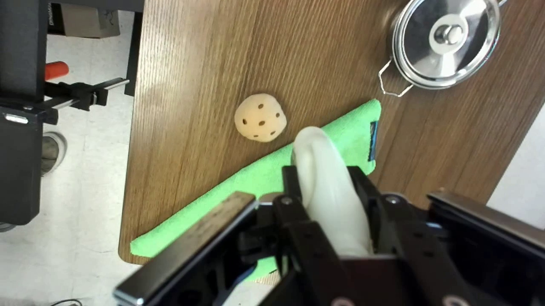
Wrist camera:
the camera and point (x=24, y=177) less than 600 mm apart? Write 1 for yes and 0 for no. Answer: 1
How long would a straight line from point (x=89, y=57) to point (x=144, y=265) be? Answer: approx 1078 mm
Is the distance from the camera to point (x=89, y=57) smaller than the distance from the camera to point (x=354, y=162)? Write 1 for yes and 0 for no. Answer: 0
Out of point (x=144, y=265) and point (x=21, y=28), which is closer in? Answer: Point (x=144, y=265), I think.
